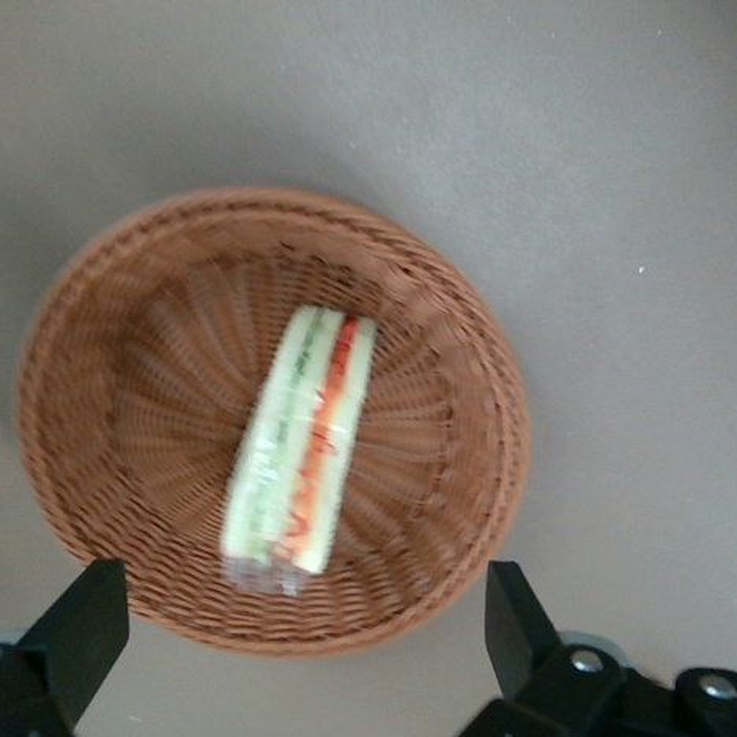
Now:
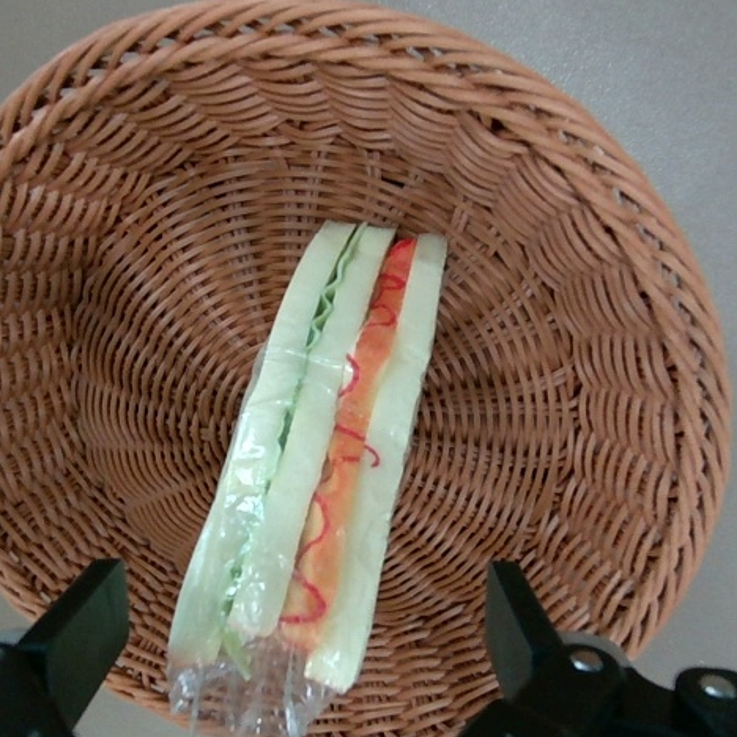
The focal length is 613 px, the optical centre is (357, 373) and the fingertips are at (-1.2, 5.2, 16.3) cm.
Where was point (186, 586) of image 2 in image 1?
[235, 517]
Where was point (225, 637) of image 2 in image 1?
[254, 543]
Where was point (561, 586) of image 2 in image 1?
[437, 536]
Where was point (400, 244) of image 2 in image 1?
[348, 323]
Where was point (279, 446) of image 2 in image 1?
[279, 441]
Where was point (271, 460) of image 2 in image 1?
[275, 449]
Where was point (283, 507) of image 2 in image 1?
[284, 475]
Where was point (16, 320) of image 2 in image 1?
[85, 354]
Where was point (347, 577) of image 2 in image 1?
[319, 513]
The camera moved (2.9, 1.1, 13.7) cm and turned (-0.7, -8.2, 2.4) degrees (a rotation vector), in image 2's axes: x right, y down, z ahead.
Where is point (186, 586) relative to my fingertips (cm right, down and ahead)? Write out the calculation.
In image 1: (235, 517)
Lens distortion: small
Corrected for the turn = (235, 517) rotated by (0.7, 8.2, -2.4) degrees = (330, 510)
Shift in x = 330 - 186 = 144 px
Pixels from centre = 330 - 357 = -27 px
Depth = (focal length · move right - pixels from centre · move ahead) / shift = (613 · 2.9 - (-27) · 13.7) / 144 = (1777.7 - (-369.9)) / 144 = 2147.6 / 144 = 14.9 cm
Right of the camera = (x - centre x) · depth / focal length = (186 - 357) · 14.9 / 613 = -4.2 cm
Down from the camera = (y - centre y) · depth / focal length = (586 - 373) · 14.9 / 613 = 5.2 cm
Offset = (right, down, depth) - fingertips = (-4.2, 5.2, 14.9) - (-1.2, 5.2, 16.3) = (-3.0, 0.0, -1.4) cm
Between the fingers? maybe
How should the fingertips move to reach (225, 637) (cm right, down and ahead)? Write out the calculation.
In image 1: (254, 543)
Lens distortion: small
Corrected for the turn = (254, 543) rotated by (0.7, 8.2, -2.4) degrees = (350, 535)
Shift in x = 350 - 225 = 125 px
Pixels from centre = 350 - 357 = -7 px
Depth = (focal length · move right - pixels from centre · move ahead) / shift = (613 · 2.9 - (-7) · 13.7) / 125 = (1777.7 - (-95.9)) / 125 = 1873.6 / 125 = 15.0 cm
Right of the camera = (x - centre x) · depth / focal length = (225 - 357) · 15.0 / 613 = -3.2 cm
Down from the camera = (y - centre y) · depth / focal length = (637 - 373) · 15.0 / 613 = 6.5 cm
Offset = (right, down, depth) - fingertips = (-3.2, 6.5, 15.0) - (-1.2, 5.2, 16.3) = (-2.0, 1.3, -1.3) cm
Between the fingers? maybe
